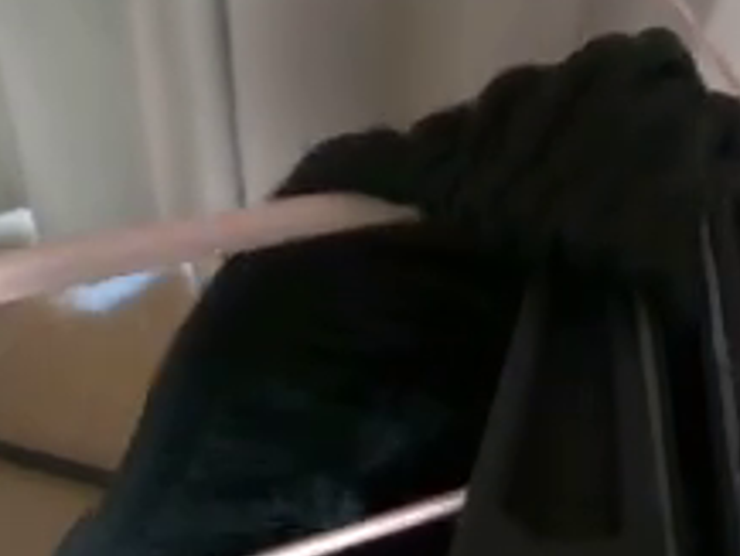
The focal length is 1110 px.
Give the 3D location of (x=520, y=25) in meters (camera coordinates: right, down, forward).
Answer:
(0.140, -0.231, 0.986)

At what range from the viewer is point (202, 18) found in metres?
1.05

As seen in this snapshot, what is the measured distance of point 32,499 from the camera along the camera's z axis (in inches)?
52.40

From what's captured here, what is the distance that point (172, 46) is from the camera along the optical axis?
3.554 feet

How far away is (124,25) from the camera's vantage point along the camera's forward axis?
1.10 m

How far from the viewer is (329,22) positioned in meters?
1.05

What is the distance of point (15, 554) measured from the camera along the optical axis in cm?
129.8

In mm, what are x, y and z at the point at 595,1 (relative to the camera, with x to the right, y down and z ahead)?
(197, -241, 926)

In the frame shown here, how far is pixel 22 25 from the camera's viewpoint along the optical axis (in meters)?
1.13

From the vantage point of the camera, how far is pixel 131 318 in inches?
57.13

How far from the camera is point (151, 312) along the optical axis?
145.7 cm

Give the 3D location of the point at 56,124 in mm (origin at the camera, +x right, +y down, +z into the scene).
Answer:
(-331, -168, 1261)
